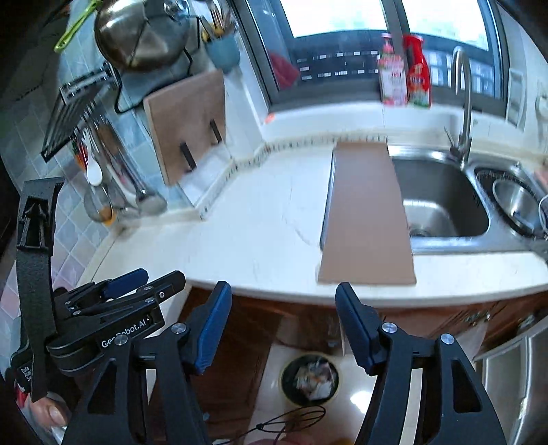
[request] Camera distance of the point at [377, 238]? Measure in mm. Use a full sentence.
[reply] Measured from the camera, the point at [377, 238] is 366 millimetres away.
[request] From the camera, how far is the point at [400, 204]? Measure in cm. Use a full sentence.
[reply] Along the camera's viewing axis, the point at [400, 204] is 40.7 centimetres out.
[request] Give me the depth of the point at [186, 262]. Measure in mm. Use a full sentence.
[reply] The camera is separated from the point at [186, 262] by 511 millimetres.
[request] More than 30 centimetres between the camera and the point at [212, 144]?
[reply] yes
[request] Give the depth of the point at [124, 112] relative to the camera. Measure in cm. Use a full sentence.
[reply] In camera coordinates, the point at [124, 112] has a depth of 36.6 centimetres.
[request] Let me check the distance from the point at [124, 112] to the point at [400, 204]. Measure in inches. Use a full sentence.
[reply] The estimated distance from the point at [400, 204] to the point at [124, 112] is 27.3 inches.
